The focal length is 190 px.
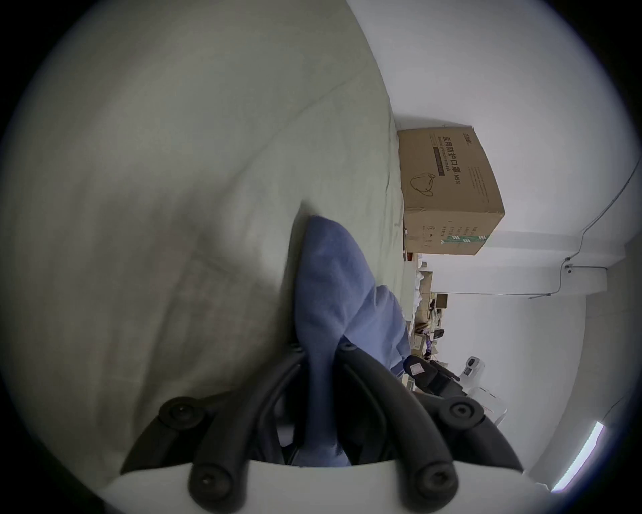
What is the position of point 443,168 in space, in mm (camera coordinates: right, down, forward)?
(588, -430, 731)

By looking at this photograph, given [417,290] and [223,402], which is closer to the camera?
[223,402]

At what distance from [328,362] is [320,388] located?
14 mm

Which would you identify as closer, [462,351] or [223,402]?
[223,402]

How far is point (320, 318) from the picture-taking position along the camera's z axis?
9.9 cm

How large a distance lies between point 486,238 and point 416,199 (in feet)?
1.549

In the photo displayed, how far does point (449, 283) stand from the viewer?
243.9cm

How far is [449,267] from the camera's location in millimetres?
2238

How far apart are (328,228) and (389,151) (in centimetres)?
49.6

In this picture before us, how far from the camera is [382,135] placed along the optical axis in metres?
0.368

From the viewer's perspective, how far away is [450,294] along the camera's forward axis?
2.573 m

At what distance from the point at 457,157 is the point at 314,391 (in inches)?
42.99

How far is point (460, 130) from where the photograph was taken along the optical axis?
73.3 centimetres

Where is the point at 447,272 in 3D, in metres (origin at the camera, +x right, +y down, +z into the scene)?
(1.796, 0.213, 2.322)

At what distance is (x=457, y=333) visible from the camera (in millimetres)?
2325

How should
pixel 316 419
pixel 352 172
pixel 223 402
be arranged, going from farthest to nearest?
1. pixel 352 172
2. pixel 316 419
3. pixel 223 402

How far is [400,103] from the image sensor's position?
73.9 centimetres

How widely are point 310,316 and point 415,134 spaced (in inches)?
47.09

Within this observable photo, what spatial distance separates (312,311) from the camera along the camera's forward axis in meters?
0.101

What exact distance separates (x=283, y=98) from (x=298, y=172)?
0.159 ft

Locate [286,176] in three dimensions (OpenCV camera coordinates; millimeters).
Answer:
(-19, -45, 97)

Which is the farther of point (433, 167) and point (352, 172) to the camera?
point (433, 167)

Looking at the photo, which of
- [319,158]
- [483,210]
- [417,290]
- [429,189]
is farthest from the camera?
[417,290]
